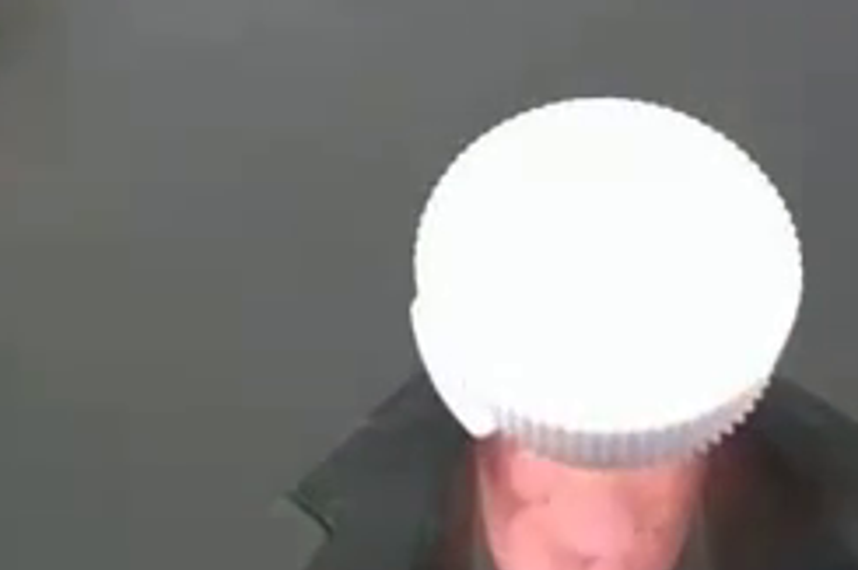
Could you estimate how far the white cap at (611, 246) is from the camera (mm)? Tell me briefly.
Roughly 86 mm from the viewpoint.
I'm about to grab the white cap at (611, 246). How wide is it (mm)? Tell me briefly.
28 mm
